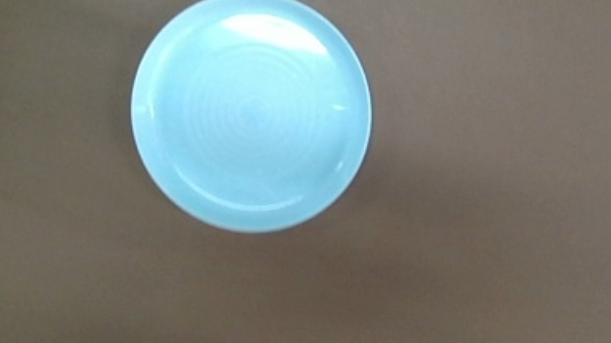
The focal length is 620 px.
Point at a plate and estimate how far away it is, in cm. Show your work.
Pixel: (251, 90)
Edges: (131, 112), (370, 112)
Size in pixels = 370 - 131 = 239 px
Physical size: about 18.6 cm
Distance = focal length * physical size / size in pixels = 620 * 18.6 / 239 = 48.3 cm
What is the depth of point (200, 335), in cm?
52.5
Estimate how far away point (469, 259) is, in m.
0.520
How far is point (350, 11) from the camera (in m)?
0.485
